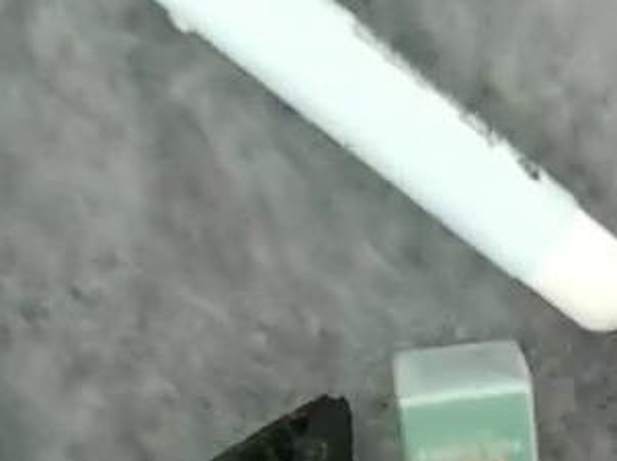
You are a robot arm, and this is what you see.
Between the point at (x=294, y=318) and the point at (x=511, y=359), what's the distance in inches? Use a full sentence. -> The estimated distance from the point at (x=511, y=359) to the point at (x=294, y=318) is 1.1 inches.
If I drew a straight line from the point at (x=454, y=291) to the point at (x=208, y=255), how long would it be in inches? Use a full sentence. -> Measured point to point, the point at (x=454, y=291) and the point at (x=208, y=255) are 1.3 inches apart.
i need the depth for the point at (x=454, y=291)
Answer in inches. Use a full sentence. -> The z-distance from the camera to the point at (x=454, y=291) is 4.7 inches.
camera to the point at (x=160, y=261) distance pls
Answer in inches. Use a full sentence. -> The depth at the point at (x=160, y=261) is 4.8 inches.
Estimate the distance from the camera to the point at (x=435, y=236). Answer in inches. Use a full sentence. -> The z-distance from the camera to the point at (x=435, y=236) is 4.6 inches.
From this vantage point, how far off is the point at (x=294, y=318) in inches? Use a full sentence. -> Seen from the camera, the point at (x=294, y=318) lies at a depth of 4.8 inches.
Tell me if the point at (x=511, y=359) is beyond 3 inches from the camera. -> yes
